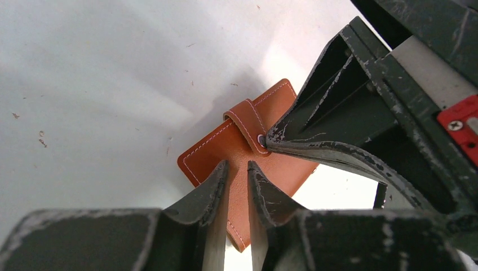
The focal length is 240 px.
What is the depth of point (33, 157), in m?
0.115
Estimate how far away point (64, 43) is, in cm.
12.6
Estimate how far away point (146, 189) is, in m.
0.141
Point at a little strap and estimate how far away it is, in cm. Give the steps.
Position in the image: (243, 114)
Opposite edges: (235, 106), (267, 155)
Size in the image = √((267 − 235)² + (155 − 106)²) = 59 px
Physical size ≈ 3.9 cm
Distance from the camera = focal length × physical size / size in the image = 240 × 3.9 / 59 = 15.9 cm
